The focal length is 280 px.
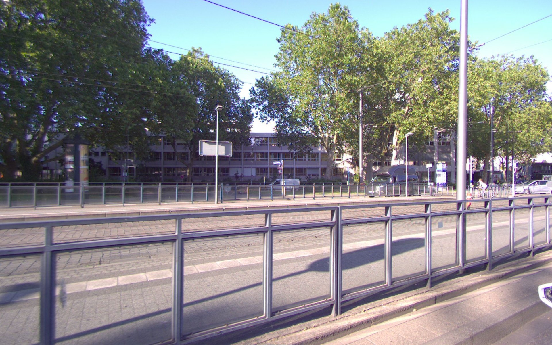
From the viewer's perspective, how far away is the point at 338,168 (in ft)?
189

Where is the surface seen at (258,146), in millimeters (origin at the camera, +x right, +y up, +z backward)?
(-4216, 5649, -60105)

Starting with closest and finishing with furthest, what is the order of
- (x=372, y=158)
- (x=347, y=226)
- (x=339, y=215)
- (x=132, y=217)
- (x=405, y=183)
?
(x=347, y=226) → (x=132, y=217) → (x=339, y=215) → (x=405, y=183) → (x=372, y=158)

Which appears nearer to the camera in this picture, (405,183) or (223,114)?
(405,183)

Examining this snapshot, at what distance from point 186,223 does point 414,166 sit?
195ft

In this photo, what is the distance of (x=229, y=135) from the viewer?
181 ft

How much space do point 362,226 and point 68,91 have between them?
73.5ft

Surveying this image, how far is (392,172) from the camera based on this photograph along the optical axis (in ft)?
78.7

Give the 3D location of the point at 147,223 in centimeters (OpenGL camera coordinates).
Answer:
(-414, -149, -898)

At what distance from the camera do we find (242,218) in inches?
404

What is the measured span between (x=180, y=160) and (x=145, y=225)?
42.4 m

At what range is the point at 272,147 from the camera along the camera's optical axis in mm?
60223

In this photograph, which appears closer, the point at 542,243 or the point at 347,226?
the point at 542,243

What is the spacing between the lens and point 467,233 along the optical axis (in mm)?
6191

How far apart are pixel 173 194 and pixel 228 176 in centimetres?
4429

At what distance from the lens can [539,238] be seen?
17.6ft

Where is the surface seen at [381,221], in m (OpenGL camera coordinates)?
(3.61, -1.58, -9.84)

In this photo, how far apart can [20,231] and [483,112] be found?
190 ft

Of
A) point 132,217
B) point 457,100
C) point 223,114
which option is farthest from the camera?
point 223,114

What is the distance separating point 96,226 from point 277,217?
580 cm

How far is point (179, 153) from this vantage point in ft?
194

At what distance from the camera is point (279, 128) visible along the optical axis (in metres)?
35.9
